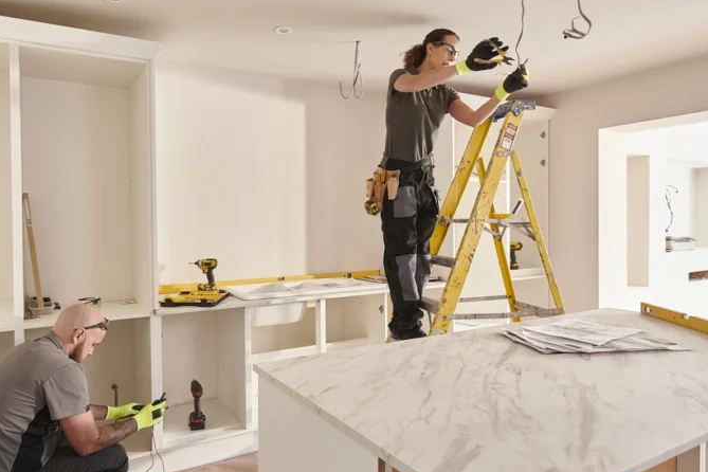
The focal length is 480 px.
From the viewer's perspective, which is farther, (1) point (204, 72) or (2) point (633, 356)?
(1) point (204, 72)

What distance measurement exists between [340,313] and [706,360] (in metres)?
2.47

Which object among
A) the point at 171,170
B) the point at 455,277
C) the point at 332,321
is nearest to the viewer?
the point at 455,277

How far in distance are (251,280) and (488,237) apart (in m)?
1.94

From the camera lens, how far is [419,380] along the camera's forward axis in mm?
1172

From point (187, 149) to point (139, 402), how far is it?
1564 mm

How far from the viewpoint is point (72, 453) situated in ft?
6.24

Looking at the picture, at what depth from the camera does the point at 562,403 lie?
1052 mm

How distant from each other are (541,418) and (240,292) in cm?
217

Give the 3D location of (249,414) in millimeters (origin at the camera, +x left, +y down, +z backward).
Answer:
(613, 1024, -2695)

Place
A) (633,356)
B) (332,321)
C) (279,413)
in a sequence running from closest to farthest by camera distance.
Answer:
(279,413) < (633,356) < (332,321)

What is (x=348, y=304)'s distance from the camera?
3.59 metres

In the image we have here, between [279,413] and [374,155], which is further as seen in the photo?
[374,155]

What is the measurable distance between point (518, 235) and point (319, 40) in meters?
2.60

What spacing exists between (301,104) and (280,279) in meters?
1.28

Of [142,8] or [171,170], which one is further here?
[171,170]

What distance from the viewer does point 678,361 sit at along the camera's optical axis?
1.38m

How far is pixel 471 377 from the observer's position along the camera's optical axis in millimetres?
1205

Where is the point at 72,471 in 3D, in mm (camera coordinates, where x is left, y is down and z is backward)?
(1160, 971, -1827)

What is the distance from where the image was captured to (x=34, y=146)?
8.02 ft

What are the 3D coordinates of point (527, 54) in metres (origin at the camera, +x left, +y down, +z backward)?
(-1.03, -1.11, -3.12)

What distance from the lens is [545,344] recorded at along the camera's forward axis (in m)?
1.48

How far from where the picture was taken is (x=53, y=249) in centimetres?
251
